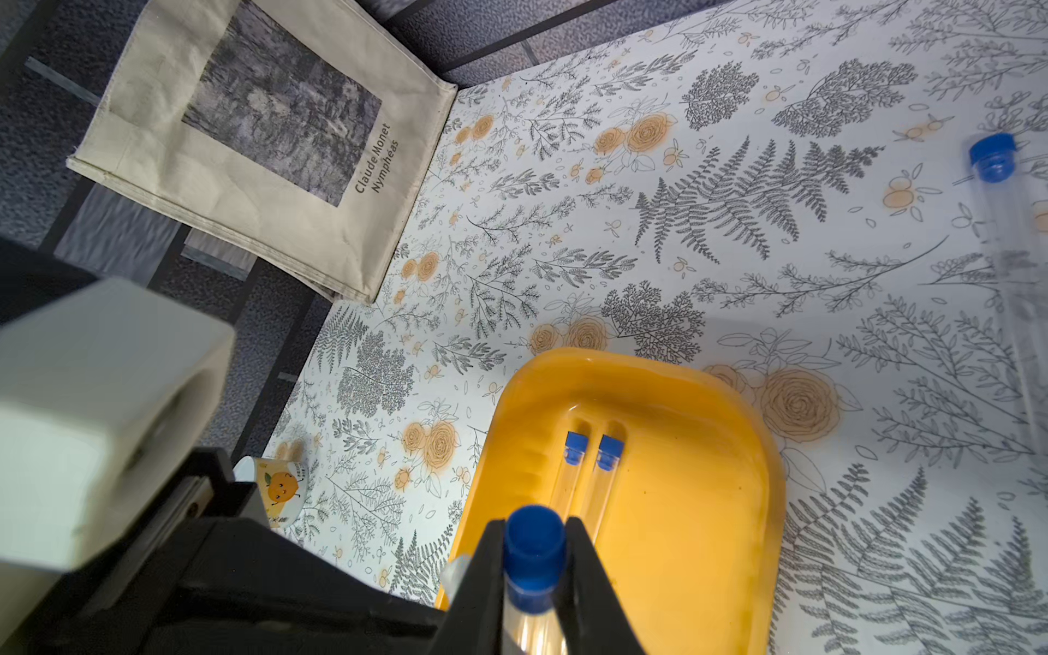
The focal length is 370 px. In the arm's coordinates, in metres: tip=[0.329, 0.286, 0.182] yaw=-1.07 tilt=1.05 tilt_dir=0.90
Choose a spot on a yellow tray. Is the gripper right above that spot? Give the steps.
Yellow tray: pixel (689, 537)
Spot straight below the gripper: (685, 536)
Error right in the picture ≈ 0.003 m
Error up in the picture ≈ -0.001 m
Picture right, in the arm's axes = (cos(yaw), sin(yaw)) = (cos(-1.07), sin(-1.07)) = (0.480, -0.877)
Picture up, in the arm's axes = (-sin(yaw), cos(yaw)) = (0.877, 0.480)
Move = error right × picture right + error up × picture up = 0.003 × (0.480, -0.877) + (-0.001) × (0.877, 0.480) = (0.001, -0.003) m
New position = tip + move = (0.329, 0.286) + (0.001, -0.003) = (0.330, 0.283) m
Length of the move = √(0.001² + (-0.003)²) = 0.003 m
Lined up (within 0.02 m)? 0.003 < 0.02, so yes
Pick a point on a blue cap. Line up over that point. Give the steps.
Blue cap: pixel (536, 542)
Spot straight below the gripper: (685, 536)
Error right in the picture ≈ 0.008 m, after correcting for the viewing angle (in raw pixels, the point is left of the landing spot)
Error up in the picture ≈ 0.000 m
Picture right, in the arm's axes = (cos(yaw), sin(yaw)) = (cos(-1.07), sin(-1.07)) = (0.480, -0.877)
Picture up, in the arm's axes = (-sin(yaw), cos(yaw)) = (0.877, 0.480)
Move = error right × picture right + error up × picture up = 0.008 × (0.480, -0.877) + 0.000 × (0.877, 0.480) = (0.004, -0.007) m
New position = tip + move = (0.329, 0.286) + (0.004, -0.007) = (0.333, 0.279) m
Length of the move = √(0.004² + (-0.007)²) = 0.008 m
Lined up already (within 0.02 m)? 0.008 < 0.02, so yes
